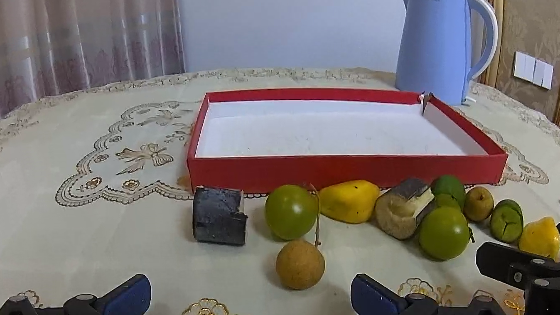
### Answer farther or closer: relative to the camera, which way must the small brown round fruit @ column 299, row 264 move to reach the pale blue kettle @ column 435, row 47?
Farther

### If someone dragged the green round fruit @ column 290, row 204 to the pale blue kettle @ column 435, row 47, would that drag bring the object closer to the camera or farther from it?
Farther

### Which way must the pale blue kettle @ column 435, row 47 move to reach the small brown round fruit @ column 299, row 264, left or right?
Left

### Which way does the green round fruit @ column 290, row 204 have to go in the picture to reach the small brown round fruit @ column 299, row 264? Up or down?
Down

